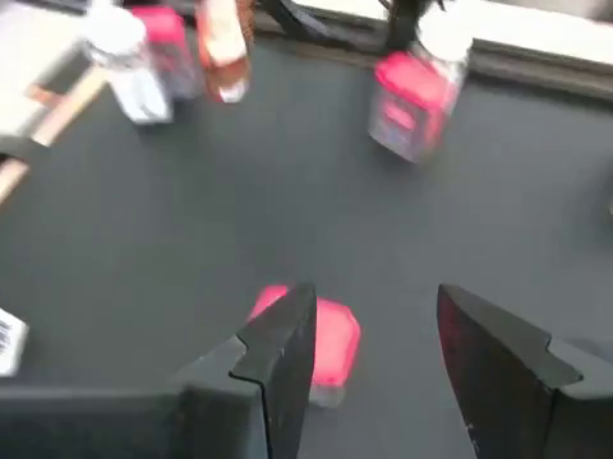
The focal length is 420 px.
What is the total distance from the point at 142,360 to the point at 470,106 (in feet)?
1.483

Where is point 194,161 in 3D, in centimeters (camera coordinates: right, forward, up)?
(-11.9, 45.9, 7.4)

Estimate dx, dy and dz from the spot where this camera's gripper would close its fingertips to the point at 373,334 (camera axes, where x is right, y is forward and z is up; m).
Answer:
(0.039, 0.244, -0.071)

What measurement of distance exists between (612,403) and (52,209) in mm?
476

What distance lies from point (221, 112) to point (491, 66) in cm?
34.6

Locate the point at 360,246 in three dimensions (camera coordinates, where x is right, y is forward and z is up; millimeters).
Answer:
(53, 398, -17)

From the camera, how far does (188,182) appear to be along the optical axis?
442mm

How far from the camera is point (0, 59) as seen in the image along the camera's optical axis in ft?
6.140

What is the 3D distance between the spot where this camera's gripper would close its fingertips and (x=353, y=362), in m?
0.249

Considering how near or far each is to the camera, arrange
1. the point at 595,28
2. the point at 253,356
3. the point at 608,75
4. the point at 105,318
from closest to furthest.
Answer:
the point at 253,356
the point at 105,318
the point at 608,75
the point at 595,28

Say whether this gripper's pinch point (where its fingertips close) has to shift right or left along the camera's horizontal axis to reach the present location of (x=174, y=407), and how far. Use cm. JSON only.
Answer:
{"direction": "left", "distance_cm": 3.0}

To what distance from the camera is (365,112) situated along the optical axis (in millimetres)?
498

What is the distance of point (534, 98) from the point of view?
51.0 centimetres

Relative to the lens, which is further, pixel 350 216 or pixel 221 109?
pixel 221 109

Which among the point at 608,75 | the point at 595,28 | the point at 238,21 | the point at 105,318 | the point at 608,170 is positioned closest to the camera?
the point at 238,21

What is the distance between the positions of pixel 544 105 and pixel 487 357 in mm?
535

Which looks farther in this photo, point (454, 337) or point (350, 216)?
point (350, 216)

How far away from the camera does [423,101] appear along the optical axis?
38.8cm

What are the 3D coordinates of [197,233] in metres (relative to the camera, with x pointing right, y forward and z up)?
(-0.104, 0.409, -0.004)

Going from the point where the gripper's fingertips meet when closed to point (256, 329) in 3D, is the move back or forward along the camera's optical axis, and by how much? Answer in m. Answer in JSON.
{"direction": "back", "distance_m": 0.029}

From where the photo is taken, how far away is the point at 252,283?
14.95 inches

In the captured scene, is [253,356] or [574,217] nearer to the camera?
[253,356]

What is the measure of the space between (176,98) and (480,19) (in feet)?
1.481

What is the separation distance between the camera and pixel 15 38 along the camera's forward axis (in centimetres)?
195.4

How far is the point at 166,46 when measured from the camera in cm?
44.5

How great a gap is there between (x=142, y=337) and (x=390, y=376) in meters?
0.207

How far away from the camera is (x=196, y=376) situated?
6.2 centimetres
